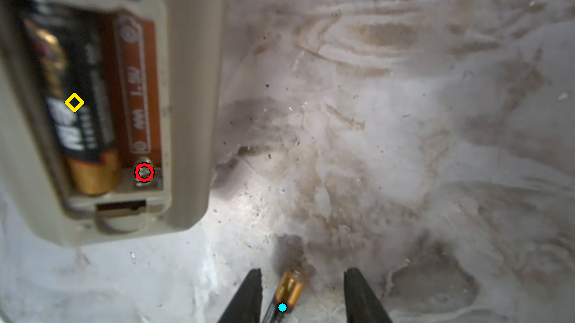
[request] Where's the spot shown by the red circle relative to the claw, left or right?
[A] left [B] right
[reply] [A]
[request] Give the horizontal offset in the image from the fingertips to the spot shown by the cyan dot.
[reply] left: 0.8 cm
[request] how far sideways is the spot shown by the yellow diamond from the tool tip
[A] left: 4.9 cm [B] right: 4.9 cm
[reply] [A]
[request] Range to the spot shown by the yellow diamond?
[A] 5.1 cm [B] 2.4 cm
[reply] [A]
